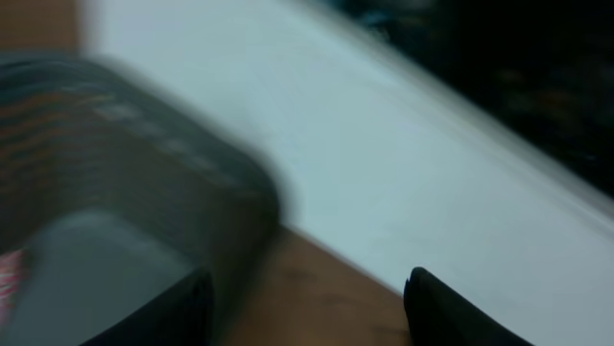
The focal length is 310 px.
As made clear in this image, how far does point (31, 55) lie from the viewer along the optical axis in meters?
0.290

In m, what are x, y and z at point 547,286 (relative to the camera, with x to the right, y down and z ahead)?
(0.404, 0.193, 0.525)

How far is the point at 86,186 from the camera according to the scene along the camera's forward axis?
0.426 meters

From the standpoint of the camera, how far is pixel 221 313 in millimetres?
264

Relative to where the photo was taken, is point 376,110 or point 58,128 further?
point 376,110

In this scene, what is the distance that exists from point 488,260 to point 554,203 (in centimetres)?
15.2

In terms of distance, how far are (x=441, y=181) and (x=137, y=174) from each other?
16.80 inches

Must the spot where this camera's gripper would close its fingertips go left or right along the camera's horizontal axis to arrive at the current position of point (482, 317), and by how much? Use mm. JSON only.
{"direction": "right", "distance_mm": 36}

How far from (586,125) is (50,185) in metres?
0.748

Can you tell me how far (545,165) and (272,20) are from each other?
42.6cm

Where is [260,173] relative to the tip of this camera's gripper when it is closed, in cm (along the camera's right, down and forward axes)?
(-5.1, -3.4, 23.5)

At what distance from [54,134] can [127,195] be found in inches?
4.50

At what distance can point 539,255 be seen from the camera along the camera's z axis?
49.3 centimetres

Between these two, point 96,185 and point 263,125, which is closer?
point 96,185

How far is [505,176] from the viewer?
0.438 metres

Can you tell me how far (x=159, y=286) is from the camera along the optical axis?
1.455 ft

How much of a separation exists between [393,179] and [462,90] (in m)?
0.166

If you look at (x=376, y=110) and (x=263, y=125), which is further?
(x=263, y=125)

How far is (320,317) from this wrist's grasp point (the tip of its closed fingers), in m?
0.513

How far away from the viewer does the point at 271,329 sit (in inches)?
19.98

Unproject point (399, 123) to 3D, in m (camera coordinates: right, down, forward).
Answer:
(0.129, -0.071, 0.447)

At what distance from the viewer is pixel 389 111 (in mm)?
442

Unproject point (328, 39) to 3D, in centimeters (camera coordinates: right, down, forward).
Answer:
(2.5, -17.9, 41.8)

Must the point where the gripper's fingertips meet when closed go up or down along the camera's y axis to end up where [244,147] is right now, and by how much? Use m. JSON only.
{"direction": "up", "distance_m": 0.061}

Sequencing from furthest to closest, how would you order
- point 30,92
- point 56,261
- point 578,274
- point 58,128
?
point 578,274
point 56,261
point 58,128
point 30,92

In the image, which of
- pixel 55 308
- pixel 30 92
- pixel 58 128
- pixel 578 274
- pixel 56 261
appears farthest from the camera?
pixel 578 274

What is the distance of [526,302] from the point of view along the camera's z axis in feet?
1.834
